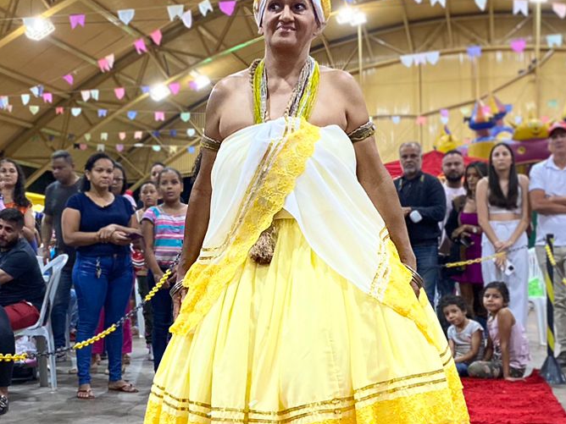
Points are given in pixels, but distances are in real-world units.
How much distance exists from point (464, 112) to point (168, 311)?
57.9 feet

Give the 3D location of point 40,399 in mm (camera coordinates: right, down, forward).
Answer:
(-1525, 1177, 5903)

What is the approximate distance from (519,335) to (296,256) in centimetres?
432

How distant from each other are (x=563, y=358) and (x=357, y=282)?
505 cm

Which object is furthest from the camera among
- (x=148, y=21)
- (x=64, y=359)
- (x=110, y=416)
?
(x=148, y=21)

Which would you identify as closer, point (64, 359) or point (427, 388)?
point (427, 388)

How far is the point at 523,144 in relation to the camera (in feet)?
46.3

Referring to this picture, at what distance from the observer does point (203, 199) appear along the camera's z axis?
2926 mm

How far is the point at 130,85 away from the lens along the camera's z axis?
2152 centimetres

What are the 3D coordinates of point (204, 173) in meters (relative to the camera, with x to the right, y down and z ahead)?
(-0.24, -0.11, 2.91)

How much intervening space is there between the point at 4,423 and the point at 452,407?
10.8ft

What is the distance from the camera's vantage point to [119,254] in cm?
597

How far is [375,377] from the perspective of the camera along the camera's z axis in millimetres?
2388

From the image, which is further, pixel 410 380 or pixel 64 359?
pixel 64 359

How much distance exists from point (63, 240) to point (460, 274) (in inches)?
121

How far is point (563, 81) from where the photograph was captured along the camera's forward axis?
75.8ft

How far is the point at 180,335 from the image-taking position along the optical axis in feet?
8.52

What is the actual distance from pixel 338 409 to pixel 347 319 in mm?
230

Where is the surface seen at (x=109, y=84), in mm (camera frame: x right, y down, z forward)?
(-3927, -2886, 21593)

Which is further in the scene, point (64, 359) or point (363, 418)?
point (64, 359)

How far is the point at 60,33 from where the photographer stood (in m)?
17.7

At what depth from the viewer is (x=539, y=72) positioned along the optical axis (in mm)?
22896

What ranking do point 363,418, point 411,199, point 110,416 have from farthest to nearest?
point 411,199 > point 110,416 > point 363,418
